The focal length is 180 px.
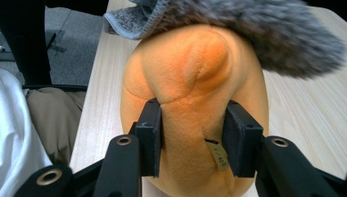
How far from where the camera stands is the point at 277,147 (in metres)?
0.064

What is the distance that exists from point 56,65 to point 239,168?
128.3cm

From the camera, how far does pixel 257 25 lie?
0.102 meters

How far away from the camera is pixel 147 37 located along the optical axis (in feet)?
0.325

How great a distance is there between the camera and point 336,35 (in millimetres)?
418

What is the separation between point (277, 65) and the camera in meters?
0.108

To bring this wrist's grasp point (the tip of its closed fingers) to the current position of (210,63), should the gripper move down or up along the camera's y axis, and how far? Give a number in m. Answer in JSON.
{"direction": "up", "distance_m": 0.022}

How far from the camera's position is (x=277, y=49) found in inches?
4.42

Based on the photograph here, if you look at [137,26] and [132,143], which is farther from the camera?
[137,26]

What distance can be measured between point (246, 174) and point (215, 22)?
0.231 ft

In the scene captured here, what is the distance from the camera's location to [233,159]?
0.260ft

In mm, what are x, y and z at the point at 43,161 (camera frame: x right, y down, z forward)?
(-175, 85, 239)

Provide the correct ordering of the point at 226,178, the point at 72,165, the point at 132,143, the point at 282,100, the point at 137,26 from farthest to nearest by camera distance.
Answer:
the point at 282,100, the point at 72,165, the point at 137,26, the point at 226,178, the point at 132,143

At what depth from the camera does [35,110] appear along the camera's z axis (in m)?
0.262

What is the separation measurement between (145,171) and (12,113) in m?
0.257

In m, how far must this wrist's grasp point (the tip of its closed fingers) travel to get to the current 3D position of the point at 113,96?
0.132

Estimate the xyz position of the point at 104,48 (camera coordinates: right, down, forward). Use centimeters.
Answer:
(-10.3, -7.6, 26.7)

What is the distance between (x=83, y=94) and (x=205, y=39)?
312mm

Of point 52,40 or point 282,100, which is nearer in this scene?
point 282,100

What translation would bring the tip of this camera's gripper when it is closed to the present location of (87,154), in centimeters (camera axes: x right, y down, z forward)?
(-9.1, 4.7, 5.7)

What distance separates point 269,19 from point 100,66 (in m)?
0.211

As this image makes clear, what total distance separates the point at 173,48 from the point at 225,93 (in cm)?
3.3

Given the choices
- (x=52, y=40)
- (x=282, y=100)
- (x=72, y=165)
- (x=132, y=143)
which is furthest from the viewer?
(x=52, y=40)

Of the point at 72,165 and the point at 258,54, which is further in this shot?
the point at 72,165

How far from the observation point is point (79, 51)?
46.92 inches

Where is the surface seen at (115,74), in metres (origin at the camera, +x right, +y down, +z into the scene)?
(-0.078, -0.032, 0.237)

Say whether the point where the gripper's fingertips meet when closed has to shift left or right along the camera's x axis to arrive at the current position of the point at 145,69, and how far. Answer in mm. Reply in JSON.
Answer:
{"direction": "left", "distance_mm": 23}
